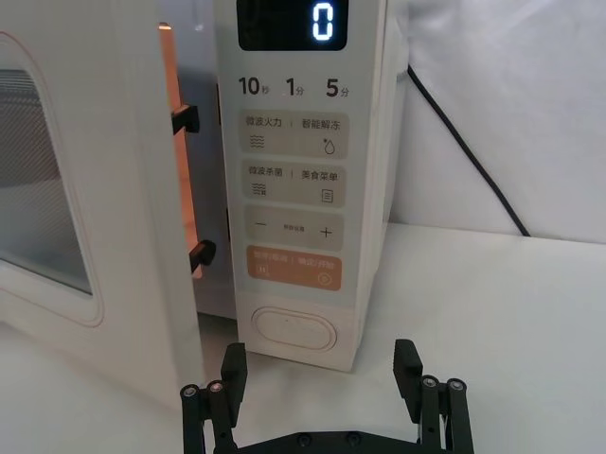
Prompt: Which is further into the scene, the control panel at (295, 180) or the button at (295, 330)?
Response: button

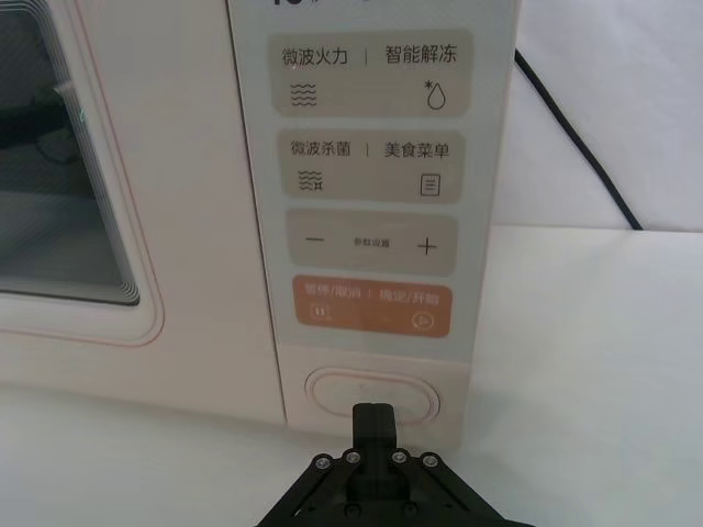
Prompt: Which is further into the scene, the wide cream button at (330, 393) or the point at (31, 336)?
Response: point at (31, 336)

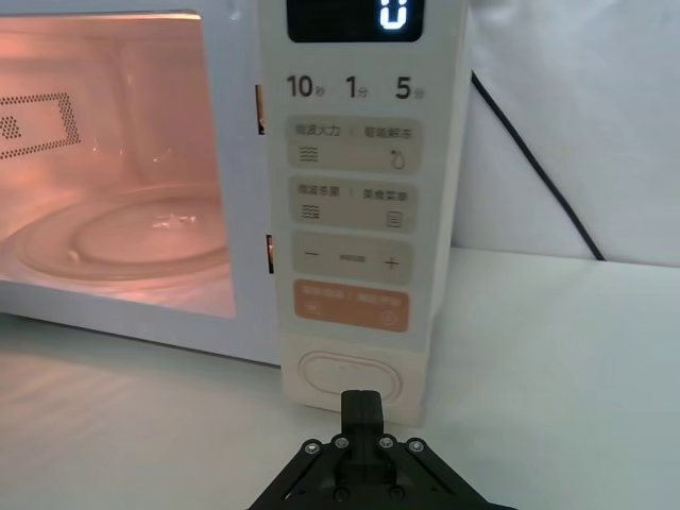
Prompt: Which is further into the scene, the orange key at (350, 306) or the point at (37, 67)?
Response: point at (37, 67)

